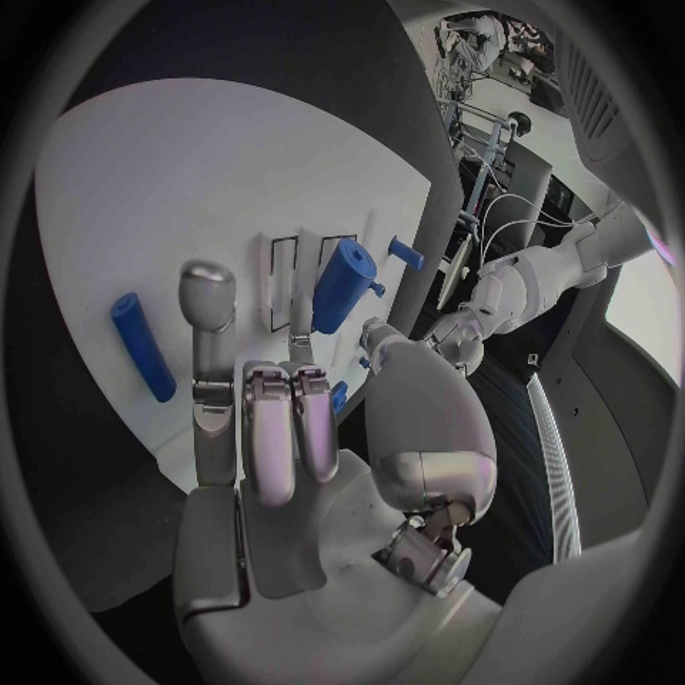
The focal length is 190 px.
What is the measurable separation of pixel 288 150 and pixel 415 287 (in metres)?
0.45

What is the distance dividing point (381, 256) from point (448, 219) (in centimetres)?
39.5

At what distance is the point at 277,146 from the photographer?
81 millimetres

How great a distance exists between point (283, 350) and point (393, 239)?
6.65 inches

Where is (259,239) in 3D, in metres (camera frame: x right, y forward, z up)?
(-0.046, 0.101, 0.048)

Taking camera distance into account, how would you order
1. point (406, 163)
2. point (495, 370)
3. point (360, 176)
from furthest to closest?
point (495, 370) > point (406, 163) > point (360, 176)

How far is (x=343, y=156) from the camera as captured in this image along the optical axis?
0.12 metres

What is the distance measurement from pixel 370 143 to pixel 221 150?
0.12m

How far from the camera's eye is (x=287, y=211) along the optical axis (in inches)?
4.21

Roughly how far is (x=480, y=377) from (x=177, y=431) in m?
2.44

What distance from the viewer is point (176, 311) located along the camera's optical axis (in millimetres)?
79

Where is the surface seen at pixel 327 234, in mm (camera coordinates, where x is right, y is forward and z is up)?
(-8, 142, 67)

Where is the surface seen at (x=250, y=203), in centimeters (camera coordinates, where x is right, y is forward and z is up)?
(-4.7, 8.7, 5.9)

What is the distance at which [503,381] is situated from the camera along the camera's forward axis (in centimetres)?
195.9

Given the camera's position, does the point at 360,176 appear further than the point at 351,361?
No

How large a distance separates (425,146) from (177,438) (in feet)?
1.22

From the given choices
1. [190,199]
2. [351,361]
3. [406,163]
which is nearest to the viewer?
[190,199]

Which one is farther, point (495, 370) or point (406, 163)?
point (495, 370)

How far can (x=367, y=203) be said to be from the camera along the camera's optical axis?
0.16 metres

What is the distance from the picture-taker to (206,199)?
0.224 feet

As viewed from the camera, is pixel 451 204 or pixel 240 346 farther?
pixel 451 204

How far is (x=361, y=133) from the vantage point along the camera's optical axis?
11.6 centimetres

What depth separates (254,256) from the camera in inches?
4.10
